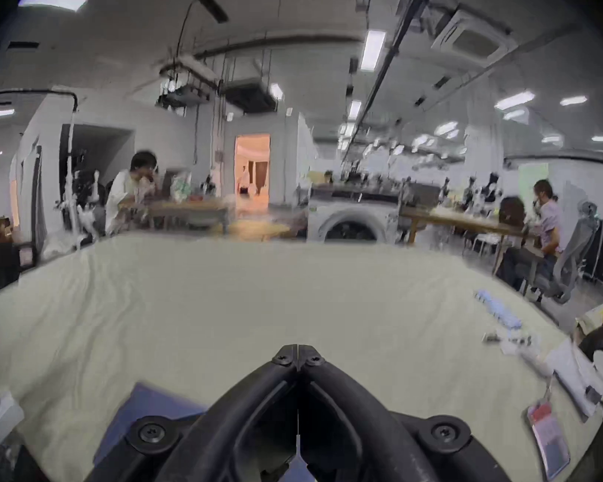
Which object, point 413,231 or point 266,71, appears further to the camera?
point 266,71

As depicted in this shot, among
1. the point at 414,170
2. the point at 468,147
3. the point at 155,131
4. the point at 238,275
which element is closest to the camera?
the point at 238,275

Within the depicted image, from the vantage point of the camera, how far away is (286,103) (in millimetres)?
7175

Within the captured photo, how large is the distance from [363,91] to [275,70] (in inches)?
129.27

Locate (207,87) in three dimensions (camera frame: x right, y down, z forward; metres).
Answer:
(-2.576, -4.354, 4.525)

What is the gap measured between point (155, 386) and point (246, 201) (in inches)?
265.43

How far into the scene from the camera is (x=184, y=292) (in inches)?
18.74

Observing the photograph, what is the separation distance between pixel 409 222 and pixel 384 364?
1.251m

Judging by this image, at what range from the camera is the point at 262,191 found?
6.421 meters

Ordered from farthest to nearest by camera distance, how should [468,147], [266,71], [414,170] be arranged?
1. [414,170]
2. [266,71]
3. [468,147]

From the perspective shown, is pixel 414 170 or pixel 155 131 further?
pixel 414 170

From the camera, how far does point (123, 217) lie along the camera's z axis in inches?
52.62

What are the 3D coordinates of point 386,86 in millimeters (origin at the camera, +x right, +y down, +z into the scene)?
(3207, -5864, 6197)

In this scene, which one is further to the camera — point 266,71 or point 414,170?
point 414,170

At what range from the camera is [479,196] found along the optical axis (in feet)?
11.403

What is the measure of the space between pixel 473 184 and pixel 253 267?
5.504m

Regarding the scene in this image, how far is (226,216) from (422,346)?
1.317 m

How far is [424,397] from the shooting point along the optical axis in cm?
21.3

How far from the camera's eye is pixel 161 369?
24.0cm

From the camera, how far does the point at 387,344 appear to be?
33.4cm

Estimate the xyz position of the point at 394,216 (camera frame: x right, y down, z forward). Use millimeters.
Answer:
(591, -164, 1258)

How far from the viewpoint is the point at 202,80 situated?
3.909m

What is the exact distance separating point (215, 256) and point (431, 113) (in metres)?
9.053
